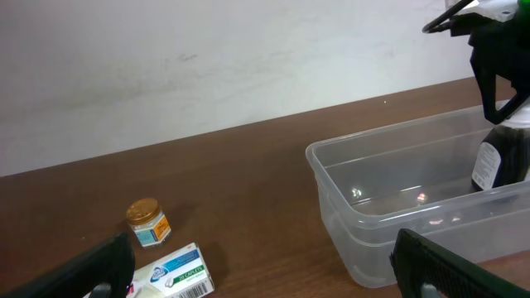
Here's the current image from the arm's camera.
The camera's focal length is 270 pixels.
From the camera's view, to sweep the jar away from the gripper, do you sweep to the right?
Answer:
no
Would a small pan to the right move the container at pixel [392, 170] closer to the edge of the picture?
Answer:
no
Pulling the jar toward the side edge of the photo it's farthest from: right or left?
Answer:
right
